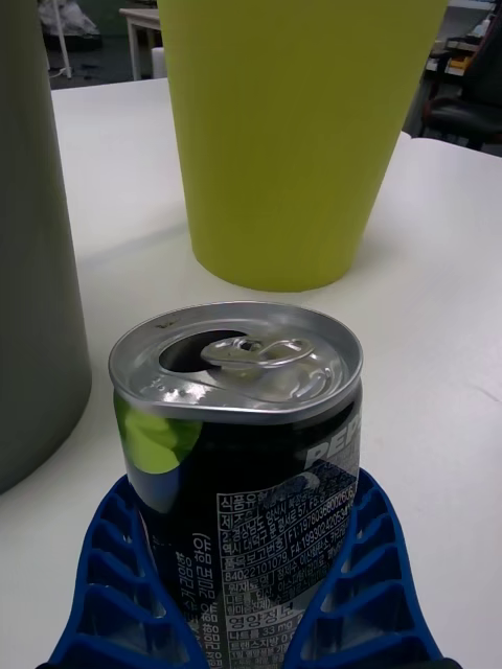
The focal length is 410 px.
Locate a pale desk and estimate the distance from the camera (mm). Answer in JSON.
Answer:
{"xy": [140, 18], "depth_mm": 2513}

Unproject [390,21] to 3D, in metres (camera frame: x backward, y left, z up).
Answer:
(-0.217, -0.075, 0.168)

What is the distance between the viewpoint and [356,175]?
0.935ft

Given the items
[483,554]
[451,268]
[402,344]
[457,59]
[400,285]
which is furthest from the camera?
[457,59]

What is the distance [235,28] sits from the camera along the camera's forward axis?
0.718 ft

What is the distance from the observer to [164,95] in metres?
0.843

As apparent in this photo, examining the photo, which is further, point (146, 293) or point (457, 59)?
point (457, 59)

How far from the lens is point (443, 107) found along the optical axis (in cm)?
210.5

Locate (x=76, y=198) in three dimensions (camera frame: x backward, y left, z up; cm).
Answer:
(-46.3, 19.6, 15.7)

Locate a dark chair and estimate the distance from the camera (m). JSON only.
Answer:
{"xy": [470, 98], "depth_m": 2.158}

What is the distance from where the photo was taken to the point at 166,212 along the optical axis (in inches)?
17.50

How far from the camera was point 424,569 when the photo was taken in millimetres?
189

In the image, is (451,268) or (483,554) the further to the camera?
(451,268)

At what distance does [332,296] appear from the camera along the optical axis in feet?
1.130

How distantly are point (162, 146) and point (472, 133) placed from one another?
2056mm

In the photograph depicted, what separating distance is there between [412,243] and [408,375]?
196 mm

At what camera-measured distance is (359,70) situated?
0.756 ft

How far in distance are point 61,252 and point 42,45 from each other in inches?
3.01

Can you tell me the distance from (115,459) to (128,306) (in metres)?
0.135
